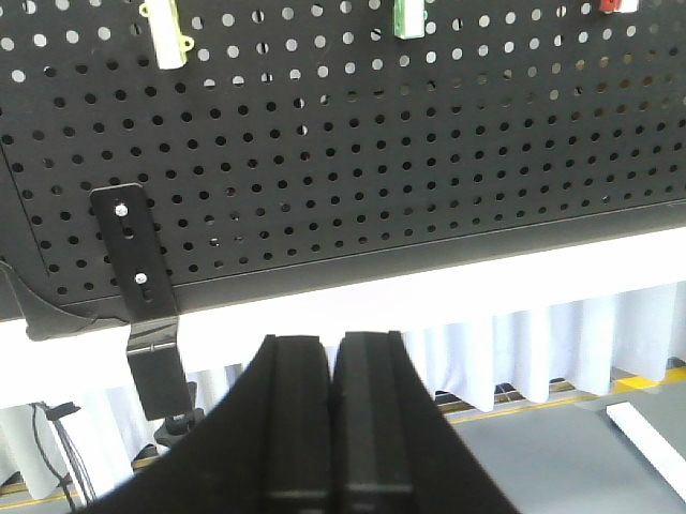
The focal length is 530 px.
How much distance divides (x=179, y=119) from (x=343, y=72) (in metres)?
0.097

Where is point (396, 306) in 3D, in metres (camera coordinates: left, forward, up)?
(-0.044, 0.359, -0.049)

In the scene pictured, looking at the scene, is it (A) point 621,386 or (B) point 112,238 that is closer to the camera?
(B) point 112,238

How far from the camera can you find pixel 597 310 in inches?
51.02

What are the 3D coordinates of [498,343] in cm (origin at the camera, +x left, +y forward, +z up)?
(-42.0, 133.7, -27.1)

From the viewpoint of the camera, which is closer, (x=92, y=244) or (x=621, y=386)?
(x=92, y=244)

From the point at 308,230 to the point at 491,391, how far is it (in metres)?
1.150

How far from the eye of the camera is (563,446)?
4.181 feet

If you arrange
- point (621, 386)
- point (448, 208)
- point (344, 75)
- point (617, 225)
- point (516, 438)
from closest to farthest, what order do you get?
point (344, 75)
point (448, 208)
point (617, 225)
point (516, 438)
point (621, 386)

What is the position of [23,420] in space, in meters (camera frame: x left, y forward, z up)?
(0.682, 1.190, -0.411)

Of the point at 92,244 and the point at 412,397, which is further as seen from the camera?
the point at 92,244

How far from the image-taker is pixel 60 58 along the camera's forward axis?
0.918 feet

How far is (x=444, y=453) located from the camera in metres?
0.076

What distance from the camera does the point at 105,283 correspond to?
1.101ft

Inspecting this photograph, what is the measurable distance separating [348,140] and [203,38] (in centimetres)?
10.0

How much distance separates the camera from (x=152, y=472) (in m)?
0.070

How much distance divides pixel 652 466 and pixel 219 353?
1244 millimetres

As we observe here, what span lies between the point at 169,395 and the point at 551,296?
26.2 cm

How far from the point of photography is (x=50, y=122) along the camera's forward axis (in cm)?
29.2

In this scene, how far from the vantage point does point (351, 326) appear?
1.150 ft

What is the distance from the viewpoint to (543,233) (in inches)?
14.86

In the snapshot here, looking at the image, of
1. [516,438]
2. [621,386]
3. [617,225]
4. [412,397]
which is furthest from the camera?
[621,386]

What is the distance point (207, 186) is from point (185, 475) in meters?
0.266
